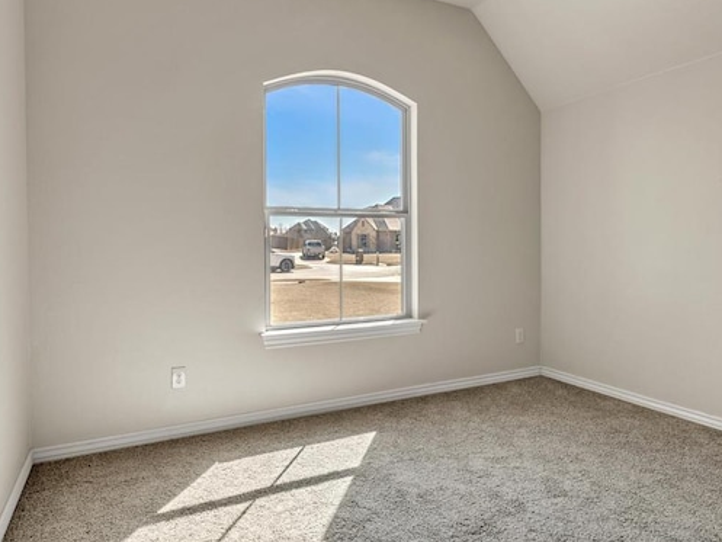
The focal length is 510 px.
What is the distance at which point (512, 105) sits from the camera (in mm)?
4081

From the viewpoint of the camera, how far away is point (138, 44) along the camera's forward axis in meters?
2.75

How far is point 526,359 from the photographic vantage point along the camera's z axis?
4305 millimetres

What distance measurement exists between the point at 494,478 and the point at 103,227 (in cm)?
239

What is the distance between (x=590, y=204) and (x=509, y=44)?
4.56 ft

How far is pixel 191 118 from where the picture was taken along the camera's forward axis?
290cm

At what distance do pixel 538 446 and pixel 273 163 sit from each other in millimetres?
2318

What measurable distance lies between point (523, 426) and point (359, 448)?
1.06 m

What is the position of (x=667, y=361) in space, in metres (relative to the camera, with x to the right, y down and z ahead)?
(2.03, 0.59, 3.43)

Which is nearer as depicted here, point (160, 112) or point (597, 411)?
point (160, 112)

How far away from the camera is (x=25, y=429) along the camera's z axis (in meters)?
2.51

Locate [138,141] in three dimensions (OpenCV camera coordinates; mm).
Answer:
(-1243, -725, 2773)

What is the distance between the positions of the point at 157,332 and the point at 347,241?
54.3 inches

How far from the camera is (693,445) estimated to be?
114 inches

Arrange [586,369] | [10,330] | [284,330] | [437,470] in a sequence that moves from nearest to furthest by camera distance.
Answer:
[10,330]
[437,470]
[284,330]
[586,369]

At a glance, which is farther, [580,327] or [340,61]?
[580,327]

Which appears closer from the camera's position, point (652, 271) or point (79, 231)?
point (79, 231)

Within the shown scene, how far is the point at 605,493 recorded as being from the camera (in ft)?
7.73

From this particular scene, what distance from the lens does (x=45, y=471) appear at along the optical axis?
2535mm

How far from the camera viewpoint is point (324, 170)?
3451mm

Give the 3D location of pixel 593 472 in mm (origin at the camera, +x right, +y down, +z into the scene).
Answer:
(1139, 986, 2561)

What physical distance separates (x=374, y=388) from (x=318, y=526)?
61.7 inches

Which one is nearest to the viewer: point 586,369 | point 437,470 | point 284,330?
point 437,470
